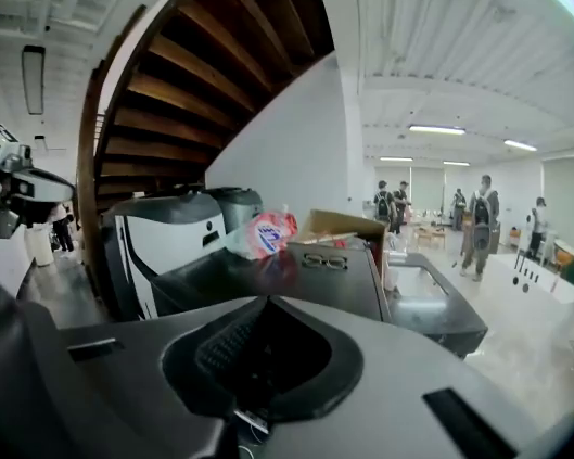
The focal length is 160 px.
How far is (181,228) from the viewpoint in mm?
624

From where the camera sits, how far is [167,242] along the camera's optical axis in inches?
23.18

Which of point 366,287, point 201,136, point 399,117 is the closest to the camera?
point 366,287

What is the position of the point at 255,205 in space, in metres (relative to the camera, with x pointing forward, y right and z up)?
(1.458, -0.284, 0.216)

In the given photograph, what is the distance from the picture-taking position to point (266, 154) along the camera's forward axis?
5.401 ft

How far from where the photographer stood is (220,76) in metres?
0.940

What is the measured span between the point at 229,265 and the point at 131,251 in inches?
20.41

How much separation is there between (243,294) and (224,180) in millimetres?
1793

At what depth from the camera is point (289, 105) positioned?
4.714 feet

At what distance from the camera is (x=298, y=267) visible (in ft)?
1.756

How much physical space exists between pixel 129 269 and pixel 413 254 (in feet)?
6.689

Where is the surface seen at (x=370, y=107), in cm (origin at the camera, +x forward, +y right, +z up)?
(243.5, 160.4, 219.0)

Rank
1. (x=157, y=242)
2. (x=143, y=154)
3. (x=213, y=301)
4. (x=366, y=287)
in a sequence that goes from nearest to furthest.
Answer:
(x=213, y=301), (x=366, y=287), (x=157, y=242), (x=143, y=154)

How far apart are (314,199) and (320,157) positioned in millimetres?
419

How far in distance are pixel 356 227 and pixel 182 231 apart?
1.086 meters

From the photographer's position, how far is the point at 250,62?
93.0 centimetres

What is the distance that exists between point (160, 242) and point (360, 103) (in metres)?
3.387

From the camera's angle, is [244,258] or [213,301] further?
[244,258]

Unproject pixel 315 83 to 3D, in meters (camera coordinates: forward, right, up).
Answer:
(1.314, 0.328, 1.483)

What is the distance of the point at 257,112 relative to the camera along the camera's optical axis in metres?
1.509

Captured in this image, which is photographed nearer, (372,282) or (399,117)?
(372,282)

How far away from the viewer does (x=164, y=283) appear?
1.252 ft

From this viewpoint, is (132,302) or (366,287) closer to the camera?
(366,287)
